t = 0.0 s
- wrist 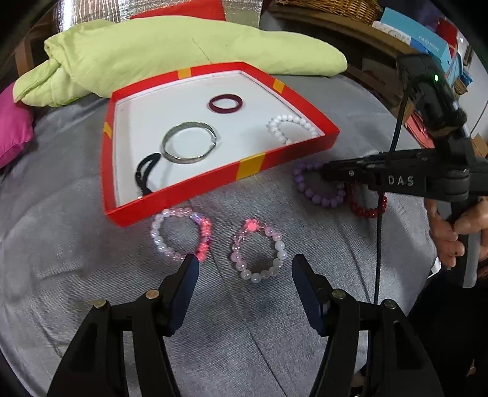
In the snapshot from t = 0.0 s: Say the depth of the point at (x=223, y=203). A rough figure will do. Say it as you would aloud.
Seventeen centimetres.
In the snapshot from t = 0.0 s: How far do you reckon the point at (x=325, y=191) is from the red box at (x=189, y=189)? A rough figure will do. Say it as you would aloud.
Fourteen centimetres.
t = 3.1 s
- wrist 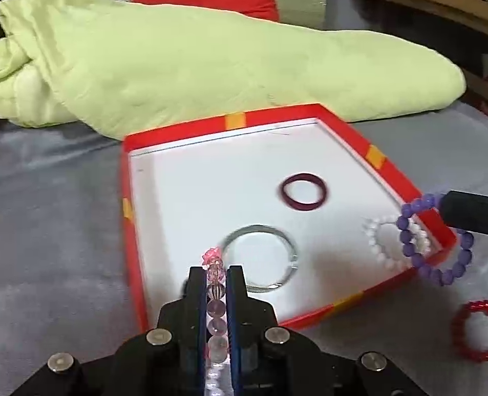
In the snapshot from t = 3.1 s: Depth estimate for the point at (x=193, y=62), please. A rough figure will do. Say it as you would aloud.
Thirty-six centimetres.
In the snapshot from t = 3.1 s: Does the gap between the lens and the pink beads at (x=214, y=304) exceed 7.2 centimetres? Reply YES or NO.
YES.
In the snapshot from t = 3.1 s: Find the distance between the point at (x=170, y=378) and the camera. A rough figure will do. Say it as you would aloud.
Seven centimetres.
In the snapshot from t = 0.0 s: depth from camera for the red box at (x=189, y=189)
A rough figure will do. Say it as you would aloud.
Fifteen centimetres.
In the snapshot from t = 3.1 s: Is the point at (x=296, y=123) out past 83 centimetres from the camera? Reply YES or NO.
NO.
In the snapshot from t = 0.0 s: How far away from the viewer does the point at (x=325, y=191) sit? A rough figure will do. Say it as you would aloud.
Eighteen centimetres.
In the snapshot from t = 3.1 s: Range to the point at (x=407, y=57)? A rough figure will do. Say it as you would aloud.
Forty-five centimetres.
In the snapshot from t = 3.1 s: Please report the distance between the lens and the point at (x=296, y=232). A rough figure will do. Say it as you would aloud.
Twenty-eight centimetres.
